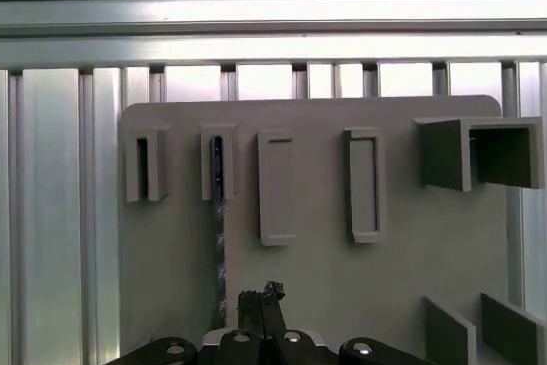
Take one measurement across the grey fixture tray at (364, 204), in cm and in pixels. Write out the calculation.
Physical span: about 20.8 cm
Edge pixels: (124, 240), (505, 234)
Span in the image = sqrt((505 - 124)^2 + (240 - 234)^2) = 381 px
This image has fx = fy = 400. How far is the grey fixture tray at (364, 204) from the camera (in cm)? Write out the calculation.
Depth = focal length * physical span / span in the image = 400 * 20.8 / 381 = 21.8 cm
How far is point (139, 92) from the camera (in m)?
0.219
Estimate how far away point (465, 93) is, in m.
0.221
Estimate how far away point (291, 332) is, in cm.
11.6
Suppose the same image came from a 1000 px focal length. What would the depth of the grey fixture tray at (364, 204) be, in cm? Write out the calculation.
Depth = focal length * physical span / span in the image = 1000 * 20.8 / 381 = 54.6 cm
